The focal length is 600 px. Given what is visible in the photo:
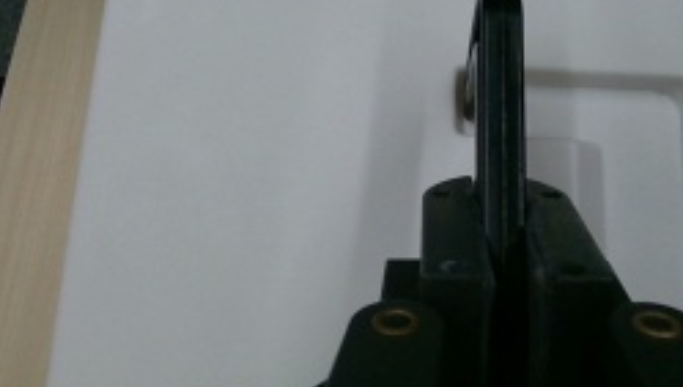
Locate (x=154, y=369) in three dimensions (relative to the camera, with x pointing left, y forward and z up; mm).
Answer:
(36, 126, -35)

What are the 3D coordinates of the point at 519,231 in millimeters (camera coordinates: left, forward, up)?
(-27, 89, -6)

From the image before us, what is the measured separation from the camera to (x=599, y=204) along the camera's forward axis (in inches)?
5.40

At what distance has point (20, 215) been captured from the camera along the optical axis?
1.061 feet

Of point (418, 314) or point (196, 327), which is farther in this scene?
point (196, 327)

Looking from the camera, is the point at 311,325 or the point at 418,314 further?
the point at 311,325

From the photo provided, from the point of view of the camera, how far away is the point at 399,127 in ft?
0.470

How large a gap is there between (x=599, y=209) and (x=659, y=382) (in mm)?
86

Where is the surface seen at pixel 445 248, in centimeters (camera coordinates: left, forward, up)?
(-1.5, 8.3, -0.8)

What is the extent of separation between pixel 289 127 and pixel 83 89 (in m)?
0.233

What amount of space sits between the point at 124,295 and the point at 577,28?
0.123 metres

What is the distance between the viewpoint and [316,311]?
0.129 metres

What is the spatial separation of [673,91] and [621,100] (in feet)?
0.045

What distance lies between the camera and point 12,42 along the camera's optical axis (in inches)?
43.49

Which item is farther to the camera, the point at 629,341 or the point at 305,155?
the point at 305,155

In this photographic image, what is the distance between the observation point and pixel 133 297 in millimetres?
132

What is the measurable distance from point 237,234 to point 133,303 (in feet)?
0.081

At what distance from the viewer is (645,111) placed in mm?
143

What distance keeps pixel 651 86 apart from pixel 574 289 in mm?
96

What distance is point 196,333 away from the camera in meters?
0.129

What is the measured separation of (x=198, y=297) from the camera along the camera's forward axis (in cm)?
13.2
